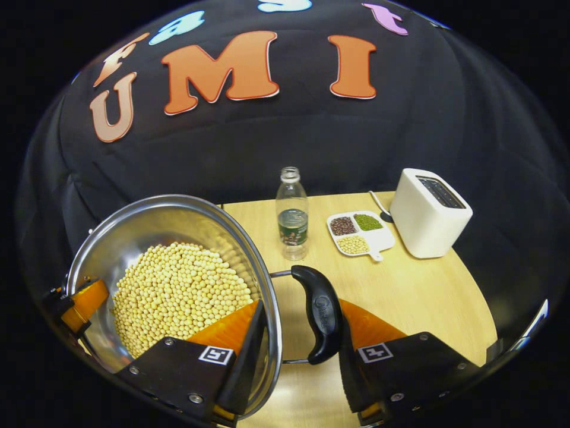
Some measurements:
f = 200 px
1. If I'm looking through this camera, how far away is the white toaster near (x=429, y=213)?
(1) 25.7 in
(2) 12.0 in
(3) 5.6 in
(2) 12.0 in
2. depth of the wooden table near (x=417, y=297)
(1) 5.4 in
(2) 11.2 in
(3) 23.1 in
(4) 48.0 in
(2) 11.2 in
3. how far away is the spot at pixel (x=329, y=302) from the camera in this shot
(1) 6.0 in
(2) 4.2 in
(2) 4.2 in
4. From this vantage point, how far off is the pot near (x=160, y=223)?
(1) 7.5 in
(2) 13.5 in
(1) 7.5 in
5. Distance of the spot at pixel (x=210, y=259) from camera < 10 in?
(1) No
(2) Yes
(2) Yes
